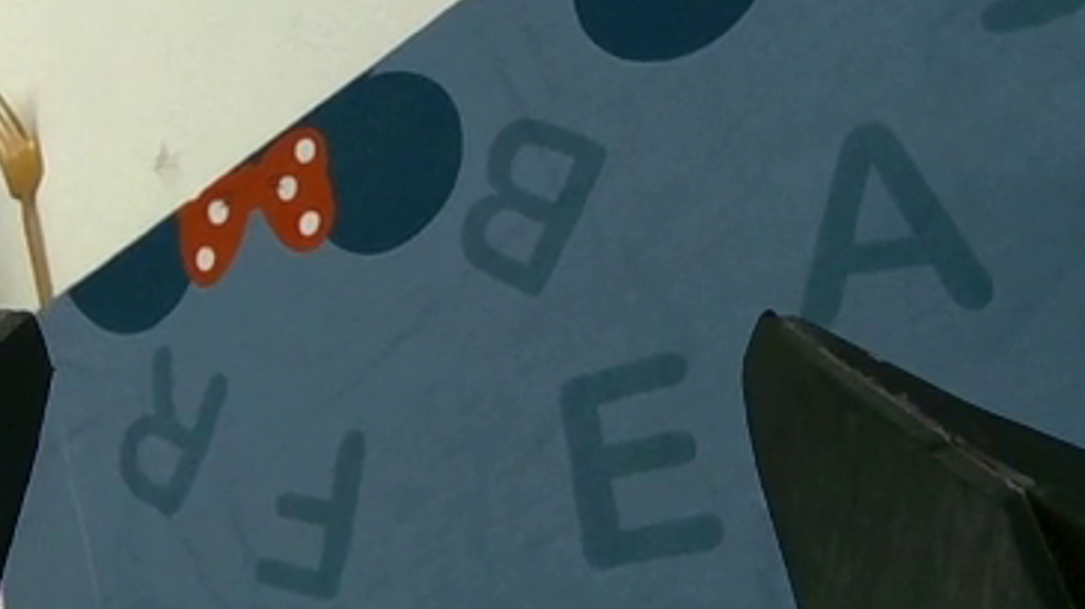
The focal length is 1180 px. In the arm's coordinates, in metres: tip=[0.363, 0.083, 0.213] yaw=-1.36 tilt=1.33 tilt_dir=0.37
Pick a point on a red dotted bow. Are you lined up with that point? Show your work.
Red dotted bow: pixel (289, 182)
Going straight down, the gripper lands at: (845, 521)
Gap right in the picture ≈ -0.193 m
Gap up in the picture ≈ 0.146 m
Picture right, in the arm's axes = (cos(yaw), sin(yaw)) = (cos(-1.36), sin(-1.36)) = (0.209, -0.978)
Picture up, in the arm's axes = (-sin(yaw), cos(yaw)) = (0.978, 0.209)
Move = gap right · picture right + gap up · picture up = -0.193 · (0.209, -0.978) + 0.146 · (0.978, 0.209) = (0.102, 0.219) m
New position = tip + move = (0.363, 0.083) + (0.102, 0.219) = (0.465, 0.302) m
Distance to move = √(0.102² + 0.219²) = 0.242 m
Lined up (within 0.02 m)? 0.242 ≥ 0.02, so no
